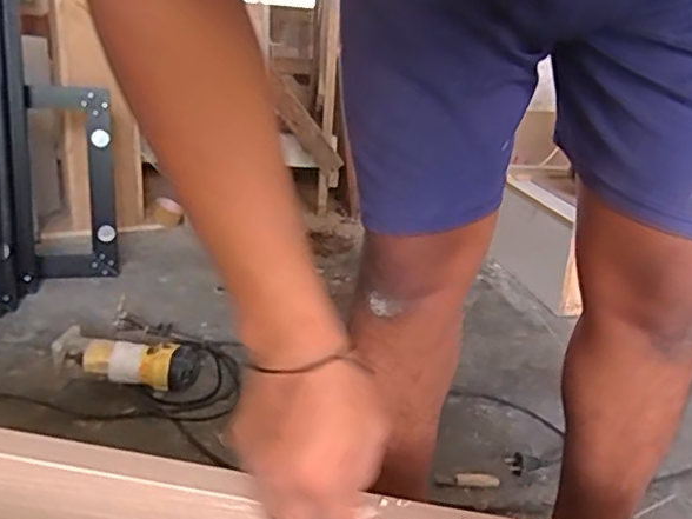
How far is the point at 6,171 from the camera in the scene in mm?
1419

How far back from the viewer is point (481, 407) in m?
1.168

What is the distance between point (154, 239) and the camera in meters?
1.805

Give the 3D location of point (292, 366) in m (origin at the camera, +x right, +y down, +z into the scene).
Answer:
(-0.029, 0.060, 0.378)

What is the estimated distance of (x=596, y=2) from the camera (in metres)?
0.471

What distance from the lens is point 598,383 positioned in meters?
0.594

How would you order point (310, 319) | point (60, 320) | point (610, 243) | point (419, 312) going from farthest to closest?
point (60, 320)
point (419, 312)
point (610, 243)
point (310, 319)

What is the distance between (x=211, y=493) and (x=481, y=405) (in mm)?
798

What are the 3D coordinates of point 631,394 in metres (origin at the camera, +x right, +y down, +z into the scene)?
(0.253, 0.120, 0.576)

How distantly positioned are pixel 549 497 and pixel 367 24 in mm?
735

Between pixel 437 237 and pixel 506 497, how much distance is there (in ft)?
1.822

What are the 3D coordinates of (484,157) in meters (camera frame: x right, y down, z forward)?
(0.115, -0.085, 0.548)

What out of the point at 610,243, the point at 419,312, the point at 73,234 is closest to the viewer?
the point at 610,243

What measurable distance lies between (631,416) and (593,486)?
0.093 meters

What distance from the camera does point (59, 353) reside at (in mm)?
1146

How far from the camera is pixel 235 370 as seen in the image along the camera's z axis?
1.220 metres

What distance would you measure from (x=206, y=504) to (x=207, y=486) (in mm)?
11

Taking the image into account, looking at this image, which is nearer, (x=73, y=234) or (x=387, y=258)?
(x=387, y=258)

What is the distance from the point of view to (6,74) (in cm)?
136.2

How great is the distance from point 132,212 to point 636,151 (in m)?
1.545

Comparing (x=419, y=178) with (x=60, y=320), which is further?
(x=60, y=320)

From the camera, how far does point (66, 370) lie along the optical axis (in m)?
1.187

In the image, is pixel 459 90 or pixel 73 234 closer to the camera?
pixel 459 90
